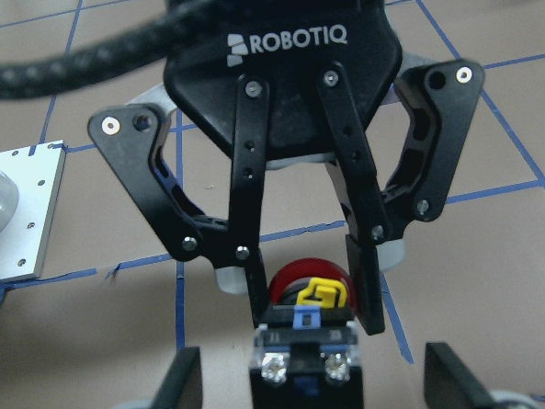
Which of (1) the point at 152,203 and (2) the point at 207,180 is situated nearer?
(1) the point at 152,203

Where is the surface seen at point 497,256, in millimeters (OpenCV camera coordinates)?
(258, 60, 485)

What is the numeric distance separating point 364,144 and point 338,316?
2.39 inches

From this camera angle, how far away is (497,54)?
0.692m

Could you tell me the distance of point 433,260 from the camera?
49.5cm

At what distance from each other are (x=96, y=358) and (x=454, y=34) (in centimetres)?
74.4

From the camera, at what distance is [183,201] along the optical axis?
15.8 cm

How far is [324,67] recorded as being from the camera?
143mm

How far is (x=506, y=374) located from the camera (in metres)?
0.412

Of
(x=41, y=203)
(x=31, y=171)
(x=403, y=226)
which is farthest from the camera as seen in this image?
(x=31, y=171)

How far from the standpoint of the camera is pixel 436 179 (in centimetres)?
16.2

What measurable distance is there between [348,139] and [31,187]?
635mm

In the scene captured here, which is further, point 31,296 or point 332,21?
point 31,296

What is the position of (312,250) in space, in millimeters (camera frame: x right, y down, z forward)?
(49, 57, 528)

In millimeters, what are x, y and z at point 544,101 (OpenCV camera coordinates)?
(397, -150, 615)

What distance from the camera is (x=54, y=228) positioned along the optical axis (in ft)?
2.003

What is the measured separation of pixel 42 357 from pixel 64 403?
0.067m

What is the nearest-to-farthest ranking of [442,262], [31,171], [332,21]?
[332,21]
[442,262]
[31,171]

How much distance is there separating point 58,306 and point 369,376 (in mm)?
382

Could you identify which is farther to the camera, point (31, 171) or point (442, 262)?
point (31, 171)

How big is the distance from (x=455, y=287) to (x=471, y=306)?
26mm

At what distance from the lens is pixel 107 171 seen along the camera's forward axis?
664 millimetres

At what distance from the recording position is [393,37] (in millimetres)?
145
